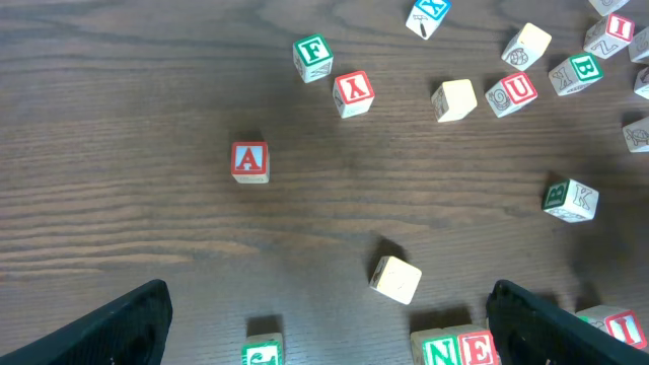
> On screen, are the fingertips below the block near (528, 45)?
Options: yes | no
yes
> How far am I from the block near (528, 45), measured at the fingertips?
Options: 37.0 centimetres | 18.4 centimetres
37.0 centimetres
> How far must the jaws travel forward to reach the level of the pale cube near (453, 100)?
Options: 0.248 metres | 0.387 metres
0.248 metres
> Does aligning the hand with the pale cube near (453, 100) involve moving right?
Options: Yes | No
Yes
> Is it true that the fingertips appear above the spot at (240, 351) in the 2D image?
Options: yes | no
yes
